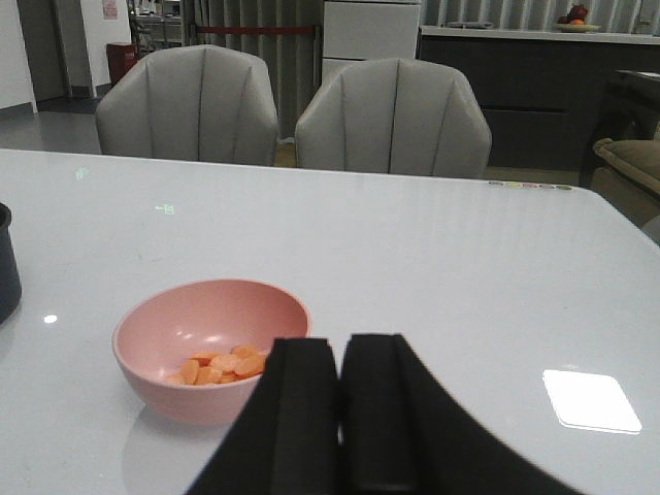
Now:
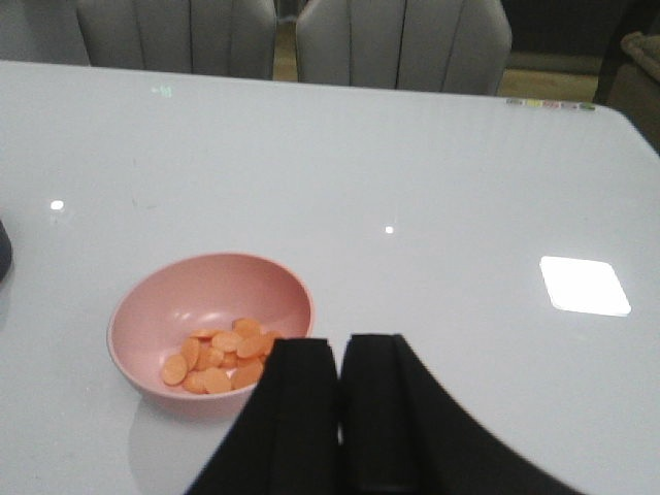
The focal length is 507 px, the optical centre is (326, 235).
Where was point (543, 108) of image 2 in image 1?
[523, 188]
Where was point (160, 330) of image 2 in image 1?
[161, 350]
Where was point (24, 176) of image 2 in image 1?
[36, 235]
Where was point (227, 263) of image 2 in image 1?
[229, 290]
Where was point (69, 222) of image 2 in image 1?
[77, 271]
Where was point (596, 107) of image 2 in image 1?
[573, 188]
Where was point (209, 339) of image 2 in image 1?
[209, 360]
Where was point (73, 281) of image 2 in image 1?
[77, 317]
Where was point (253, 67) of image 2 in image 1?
[254, 163]
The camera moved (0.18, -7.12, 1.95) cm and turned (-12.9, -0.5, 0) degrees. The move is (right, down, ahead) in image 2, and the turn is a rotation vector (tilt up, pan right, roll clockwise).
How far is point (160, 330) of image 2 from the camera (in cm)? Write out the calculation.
In image 1: (161, 350)
Lens distortion: small
Without the rotation = (161, 350) rotated by (12.9, 0.5, 0) degrees = (170, 234)
Disparity in y = 234 - 330 = -96 px
Pixels from centre = 234 - 235 = -1 px
Depth = (focal length · move down - pixels from centre · move ahead) / disparity = (507 · (-7.12) - (-1) · 1.95) / (-96) = (-3609.84 - (-1.95)) / (-96) = -3607.89 / (-96) = 37.6 cm
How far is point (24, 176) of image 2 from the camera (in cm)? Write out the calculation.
In image 1: (36, 235)
Lens distortion: small
Without the rotation = (36, 235) rotated by (12.9, 0.5, 0) degrees = (34, 119)
Disparity in y = 119 - 176 = -57 px
Pixels from centre = 119 - 235 = -116 px
Depth = (focal length · move down - pixels from centre · move ahead) / disparity = (507 · (-7.12) - (-116) · 1.95) / (-57) = (-3609.84 - (-226.2)) / (-57) = -3383.64 / (-57) = 59.4 cm
